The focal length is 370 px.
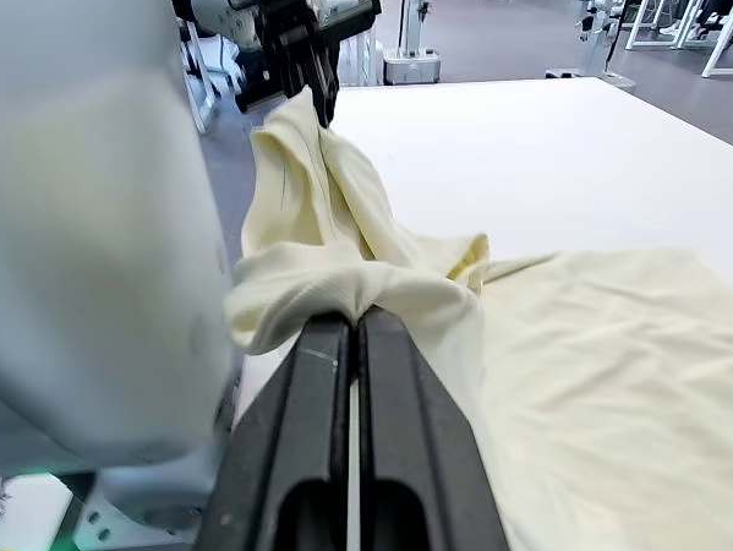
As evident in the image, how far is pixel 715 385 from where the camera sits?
10.19 inches

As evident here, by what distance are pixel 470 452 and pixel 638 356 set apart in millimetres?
286

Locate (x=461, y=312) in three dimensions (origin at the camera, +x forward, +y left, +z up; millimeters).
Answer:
(116, -30, -12)

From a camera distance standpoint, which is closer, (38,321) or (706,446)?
(38,321)

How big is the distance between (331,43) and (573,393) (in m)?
0.30

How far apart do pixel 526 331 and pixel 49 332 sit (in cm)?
29.4

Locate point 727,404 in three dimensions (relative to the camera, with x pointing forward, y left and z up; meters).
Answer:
(0.247, -0.241, -0.086)

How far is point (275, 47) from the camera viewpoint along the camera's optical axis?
0.895ft

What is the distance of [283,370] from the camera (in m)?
0.07

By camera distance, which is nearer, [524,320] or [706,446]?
[706,446]

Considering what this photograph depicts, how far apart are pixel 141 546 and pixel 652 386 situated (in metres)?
0.42

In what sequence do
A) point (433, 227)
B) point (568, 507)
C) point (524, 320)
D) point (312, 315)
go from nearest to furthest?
point (312, 315)
point (568, 507)
point (524, 320)
point (433, 227)

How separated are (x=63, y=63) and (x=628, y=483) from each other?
0.32 meters

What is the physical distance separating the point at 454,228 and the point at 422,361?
0.37m

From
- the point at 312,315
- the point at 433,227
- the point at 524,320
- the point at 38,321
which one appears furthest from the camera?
the point at 433,227

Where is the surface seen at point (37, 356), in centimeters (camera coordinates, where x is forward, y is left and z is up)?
(11.8, 10.8, -2.7)

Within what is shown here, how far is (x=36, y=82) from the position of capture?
112 mm

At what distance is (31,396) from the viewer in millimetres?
122

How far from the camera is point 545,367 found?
267 mm

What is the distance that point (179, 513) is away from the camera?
0.934 ft

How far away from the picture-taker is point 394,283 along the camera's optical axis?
0.334 feet

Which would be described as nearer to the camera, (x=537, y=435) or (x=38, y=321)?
(x=38, y=321)

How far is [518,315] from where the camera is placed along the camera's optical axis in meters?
0.31
